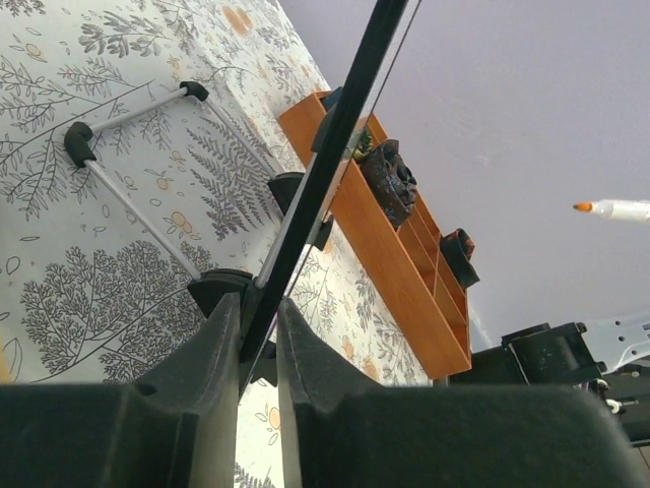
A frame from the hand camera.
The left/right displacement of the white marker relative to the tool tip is 162 millimetres right.
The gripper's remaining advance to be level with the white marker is 47 millimetres.
